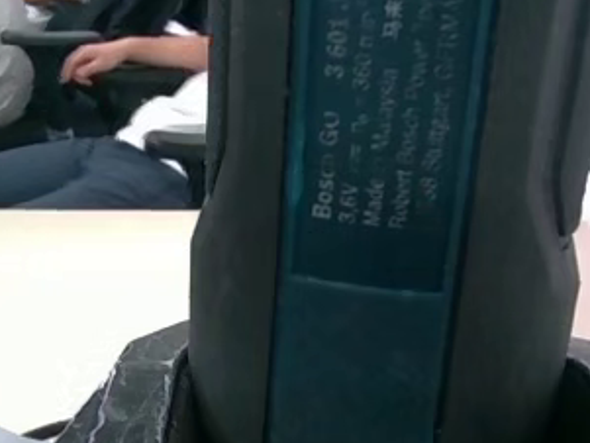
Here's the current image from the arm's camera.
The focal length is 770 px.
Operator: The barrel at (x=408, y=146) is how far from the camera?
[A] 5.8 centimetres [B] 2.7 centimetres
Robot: [A] 5.8 centimetres
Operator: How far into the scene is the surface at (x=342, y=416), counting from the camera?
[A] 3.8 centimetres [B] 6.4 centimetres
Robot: [B] 6.4 centimetres
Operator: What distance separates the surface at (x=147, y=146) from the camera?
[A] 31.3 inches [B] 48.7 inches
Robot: [B] 48.7 inches
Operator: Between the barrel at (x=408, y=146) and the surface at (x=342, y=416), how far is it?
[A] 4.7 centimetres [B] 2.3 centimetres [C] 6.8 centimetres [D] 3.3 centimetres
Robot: [B] 2.3 centimetres
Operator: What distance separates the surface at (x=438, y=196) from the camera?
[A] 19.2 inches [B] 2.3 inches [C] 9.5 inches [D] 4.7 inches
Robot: [B] 2.3 inches
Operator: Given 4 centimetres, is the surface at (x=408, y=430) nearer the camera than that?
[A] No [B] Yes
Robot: [A] No
